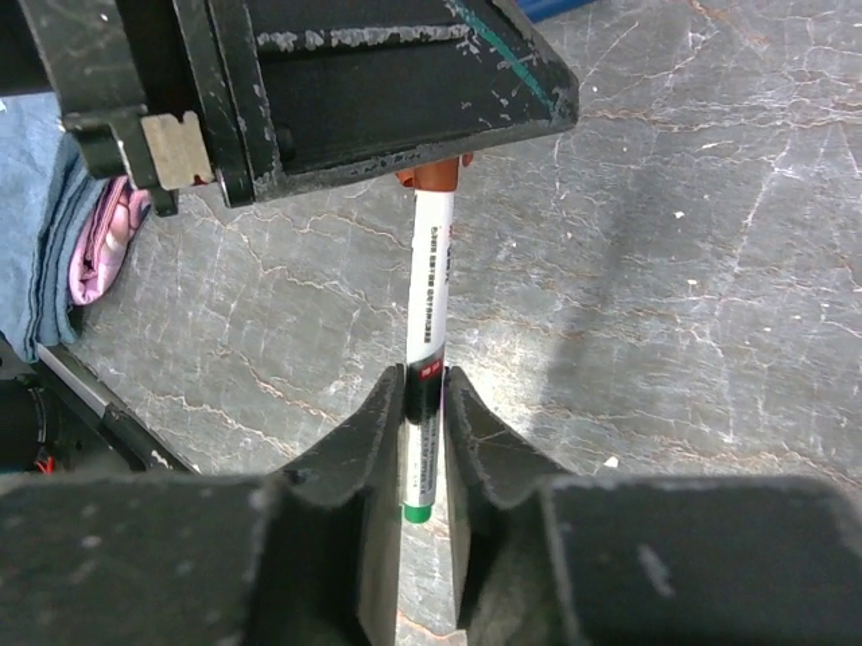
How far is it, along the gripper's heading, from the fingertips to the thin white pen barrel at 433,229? Counting only the direction the gripper points, the thin white pen barrel at 433,229 is ahead of the jaw tips by 0.6 in.
